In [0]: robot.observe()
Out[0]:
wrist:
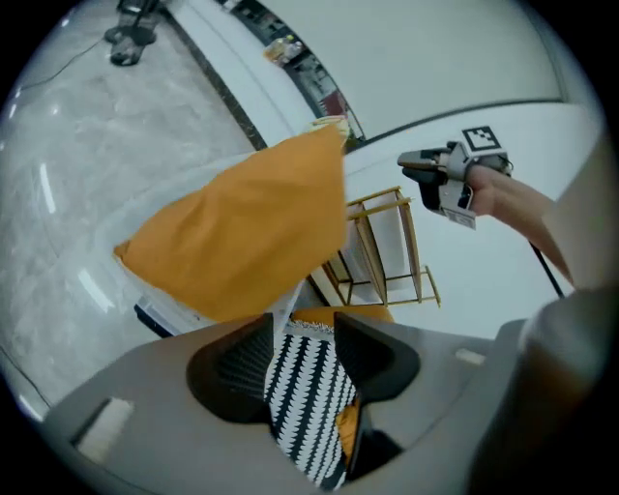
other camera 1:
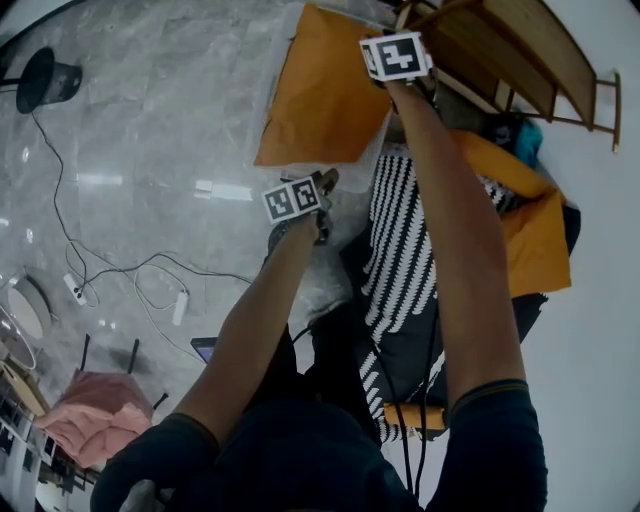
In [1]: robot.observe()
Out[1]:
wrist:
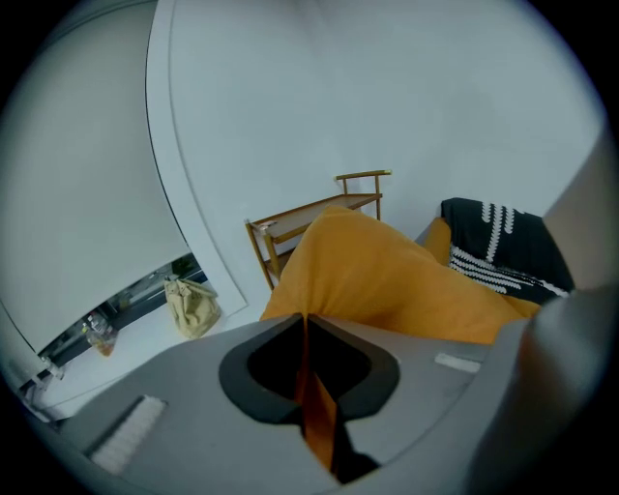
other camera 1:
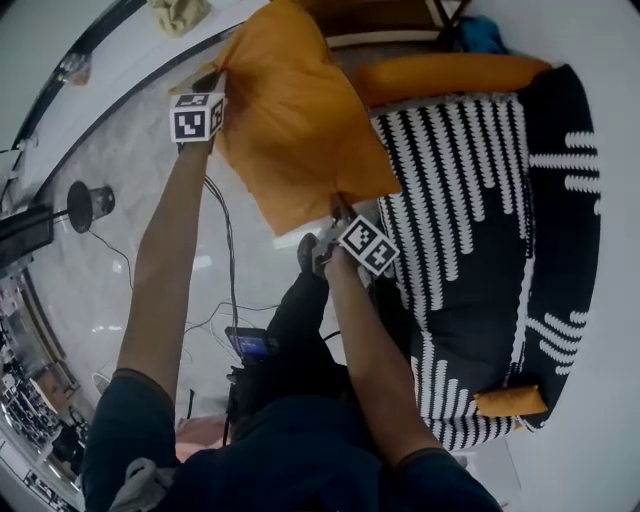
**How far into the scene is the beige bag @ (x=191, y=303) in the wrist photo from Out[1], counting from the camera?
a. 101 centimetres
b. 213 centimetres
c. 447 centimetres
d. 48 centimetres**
d. 48 centimetres

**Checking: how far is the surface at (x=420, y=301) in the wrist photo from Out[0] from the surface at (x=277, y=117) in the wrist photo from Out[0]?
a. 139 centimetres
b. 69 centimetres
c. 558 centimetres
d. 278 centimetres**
a. 139 centimetres

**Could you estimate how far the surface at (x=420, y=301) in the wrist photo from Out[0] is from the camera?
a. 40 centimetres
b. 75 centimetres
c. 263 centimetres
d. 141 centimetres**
b. 75 centimetres

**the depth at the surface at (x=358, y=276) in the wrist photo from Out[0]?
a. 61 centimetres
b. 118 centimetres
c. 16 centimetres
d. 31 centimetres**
b. 118 centimetres

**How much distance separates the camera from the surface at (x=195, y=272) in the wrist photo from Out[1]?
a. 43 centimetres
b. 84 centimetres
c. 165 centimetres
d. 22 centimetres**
b. 84 centimetres

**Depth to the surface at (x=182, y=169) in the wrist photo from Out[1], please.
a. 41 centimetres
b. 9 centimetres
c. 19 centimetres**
a. 41 centimetres

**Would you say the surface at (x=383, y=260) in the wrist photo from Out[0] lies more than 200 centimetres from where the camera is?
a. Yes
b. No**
b. No

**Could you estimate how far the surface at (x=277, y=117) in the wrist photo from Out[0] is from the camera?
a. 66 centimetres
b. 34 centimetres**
a. 66 centimetres

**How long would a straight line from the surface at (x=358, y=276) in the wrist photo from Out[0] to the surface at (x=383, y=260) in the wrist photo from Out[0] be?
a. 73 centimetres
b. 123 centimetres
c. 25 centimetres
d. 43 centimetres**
c. 25 centimetres

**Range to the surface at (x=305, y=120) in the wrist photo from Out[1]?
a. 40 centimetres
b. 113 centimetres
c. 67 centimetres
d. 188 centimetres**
c. 67 centimetres

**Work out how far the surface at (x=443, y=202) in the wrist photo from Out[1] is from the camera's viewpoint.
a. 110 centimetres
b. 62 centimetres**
b. 62 centimetres

